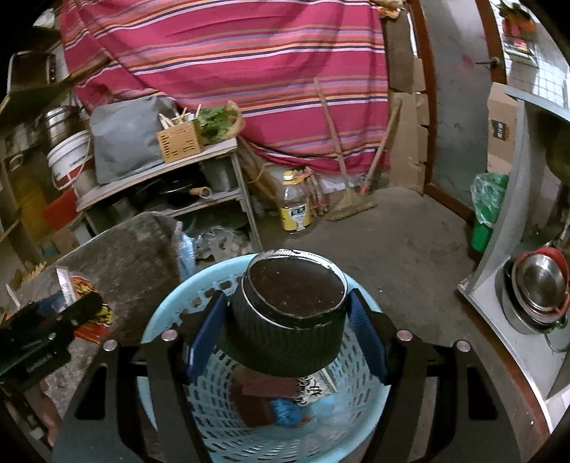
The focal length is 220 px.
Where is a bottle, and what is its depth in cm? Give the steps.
Position in the image: (294, 211)
Edges: (286, 171), (298, 231)
Span in pixels = √((298 − 286)² + (231 − 171)²) = 61 px
Real span ≈ 30.4 cm
Depth = focal length × real span / span in pixels = 220 × 30.4 / 61 = 109.6 cm
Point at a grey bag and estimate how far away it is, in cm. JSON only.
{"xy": [123, 127], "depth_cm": 61.8}
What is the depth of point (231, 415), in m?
0.245
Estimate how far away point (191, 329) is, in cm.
7.7
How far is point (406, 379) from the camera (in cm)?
4.8
